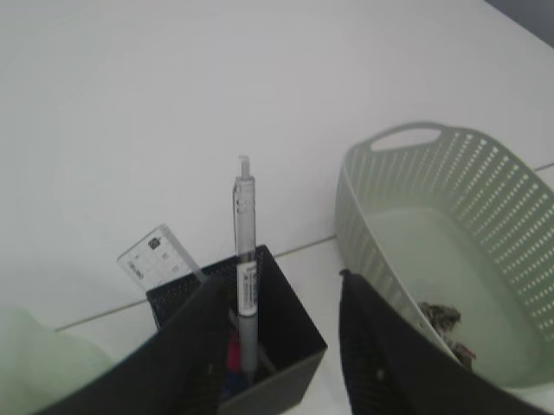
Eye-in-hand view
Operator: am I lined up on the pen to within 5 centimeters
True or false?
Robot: True
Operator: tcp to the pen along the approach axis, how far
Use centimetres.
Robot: 11.3 centimeters
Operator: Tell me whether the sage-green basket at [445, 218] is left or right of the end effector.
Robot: Right
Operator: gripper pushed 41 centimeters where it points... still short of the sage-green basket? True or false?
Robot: False
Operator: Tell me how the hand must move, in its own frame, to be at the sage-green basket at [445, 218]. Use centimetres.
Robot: Right: 16.0 centimeters, down: 10.1 centimeters, forward: 28.3 centimeters
